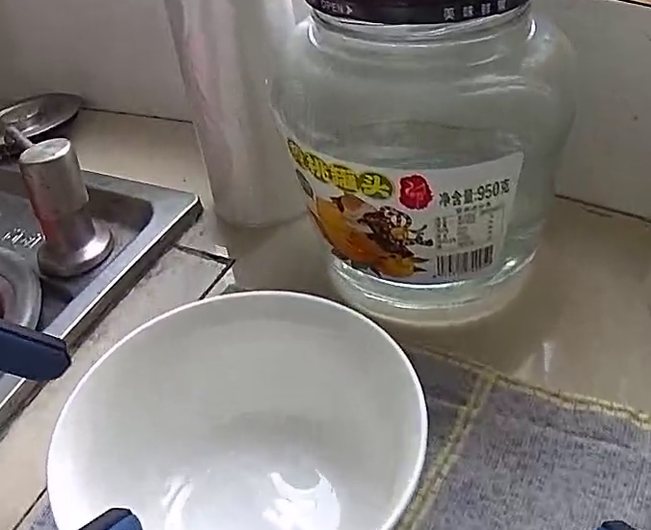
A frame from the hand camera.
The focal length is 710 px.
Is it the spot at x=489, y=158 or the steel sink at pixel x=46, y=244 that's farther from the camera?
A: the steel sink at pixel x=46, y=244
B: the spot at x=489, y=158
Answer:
A: the steel sink at pixel x=46, y=244
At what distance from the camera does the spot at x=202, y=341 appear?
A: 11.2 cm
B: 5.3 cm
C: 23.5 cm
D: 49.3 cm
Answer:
C: 23.5 cm
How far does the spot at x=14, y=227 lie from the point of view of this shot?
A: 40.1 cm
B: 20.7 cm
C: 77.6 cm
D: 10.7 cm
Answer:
A: 40.1 cm
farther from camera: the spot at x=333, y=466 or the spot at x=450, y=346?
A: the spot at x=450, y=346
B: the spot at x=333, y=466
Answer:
A: the spot at x=450, y=346
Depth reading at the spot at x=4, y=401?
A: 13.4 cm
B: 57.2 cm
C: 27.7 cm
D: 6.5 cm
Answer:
C: 27.7 cm
